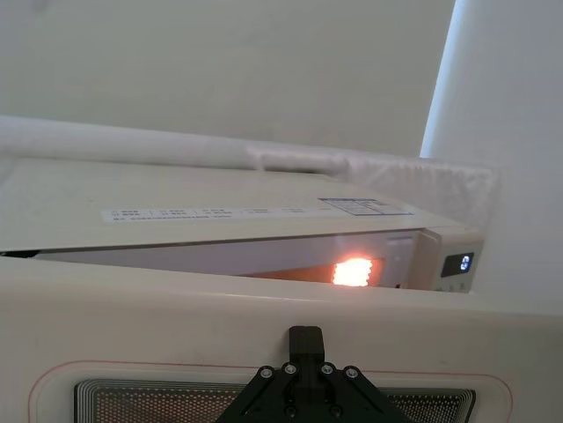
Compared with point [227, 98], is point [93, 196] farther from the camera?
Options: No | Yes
No
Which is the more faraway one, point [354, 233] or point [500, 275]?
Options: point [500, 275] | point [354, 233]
point [500, 275]
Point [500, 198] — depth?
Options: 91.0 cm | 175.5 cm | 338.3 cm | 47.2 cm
91.0 cm
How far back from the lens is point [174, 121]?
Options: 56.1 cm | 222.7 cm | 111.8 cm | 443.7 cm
56.1 cm
